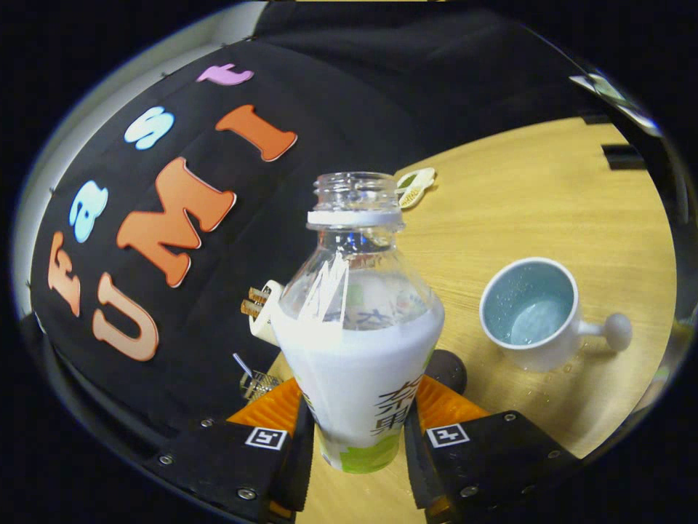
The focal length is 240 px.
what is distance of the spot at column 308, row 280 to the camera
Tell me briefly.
Depth: 8.2 cm.

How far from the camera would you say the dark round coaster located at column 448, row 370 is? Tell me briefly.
It's about 23.4 cm away.

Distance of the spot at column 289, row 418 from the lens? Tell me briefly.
Maybe 8.5 cm.

